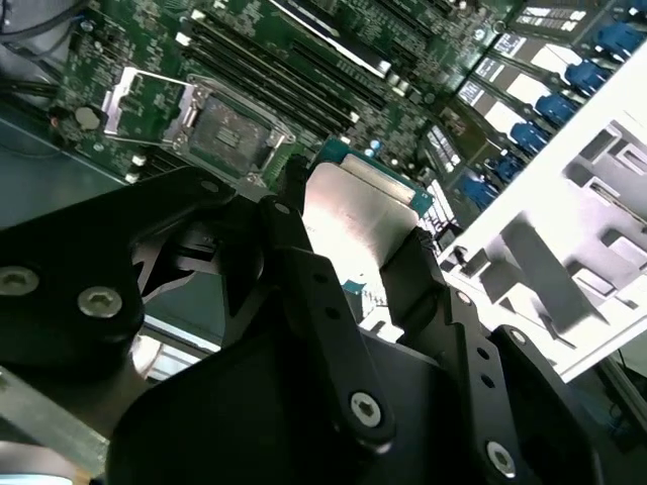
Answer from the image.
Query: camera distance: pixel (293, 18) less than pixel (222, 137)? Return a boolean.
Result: True
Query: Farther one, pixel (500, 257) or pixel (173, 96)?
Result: pixel (500, 257)
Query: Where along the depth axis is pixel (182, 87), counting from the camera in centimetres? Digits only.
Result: 33.6
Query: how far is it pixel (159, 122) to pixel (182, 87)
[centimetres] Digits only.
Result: 4.0
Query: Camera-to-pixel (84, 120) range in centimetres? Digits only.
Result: 34.9
